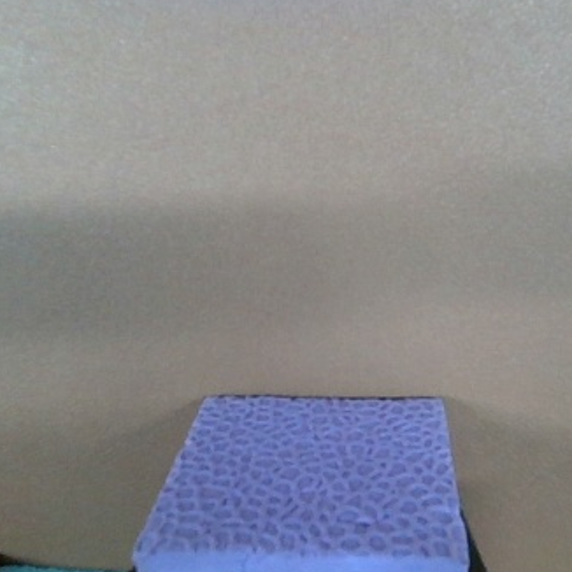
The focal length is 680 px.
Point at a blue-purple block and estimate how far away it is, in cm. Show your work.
Position in the image: (300, 557)
Edge pixels: (135, 551), (467, 551)
Apparent size = 467 − 135 = 332 px
Physical size ≈ 6.0 cm
Distance from the camera = focal length × physical size ÷ apparent size = 680 × 6.0 ÷ 332 = 12.3 cm
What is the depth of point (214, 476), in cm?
14.2
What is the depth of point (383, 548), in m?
0.123
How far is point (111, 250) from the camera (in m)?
0.161
